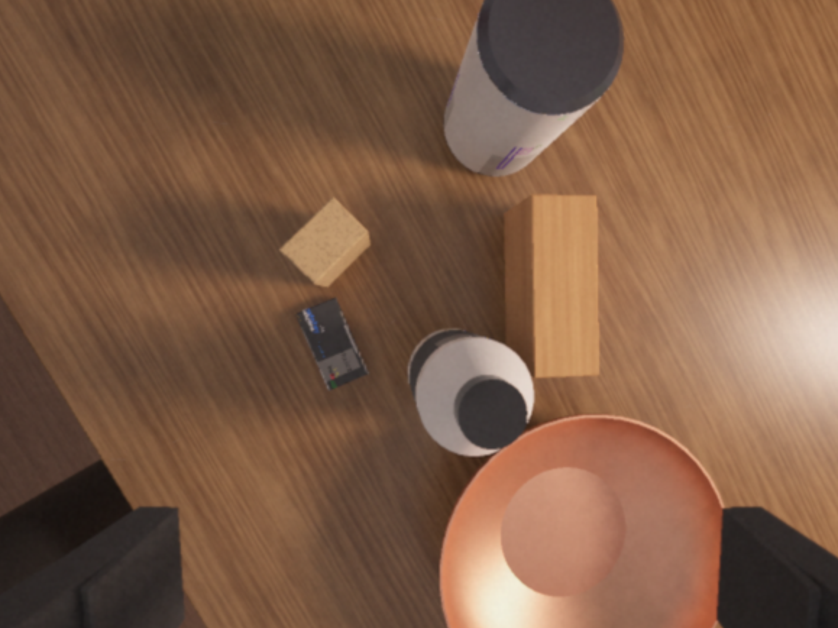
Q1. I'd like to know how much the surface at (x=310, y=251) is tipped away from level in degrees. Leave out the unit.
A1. 0

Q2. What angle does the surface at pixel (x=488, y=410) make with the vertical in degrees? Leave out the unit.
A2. 90

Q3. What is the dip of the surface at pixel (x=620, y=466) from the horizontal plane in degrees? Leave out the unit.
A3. 30

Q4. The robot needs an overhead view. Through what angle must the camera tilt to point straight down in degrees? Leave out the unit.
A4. 5

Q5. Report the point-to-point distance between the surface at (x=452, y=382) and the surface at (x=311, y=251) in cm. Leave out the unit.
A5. 10

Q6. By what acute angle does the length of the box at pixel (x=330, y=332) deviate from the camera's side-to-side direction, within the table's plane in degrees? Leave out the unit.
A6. 67

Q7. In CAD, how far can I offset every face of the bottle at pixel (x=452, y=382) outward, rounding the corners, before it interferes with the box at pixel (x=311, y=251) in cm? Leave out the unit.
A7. 7

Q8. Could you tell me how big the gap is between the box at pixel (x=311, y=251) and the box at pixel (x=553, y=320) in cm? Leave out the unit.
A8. 9

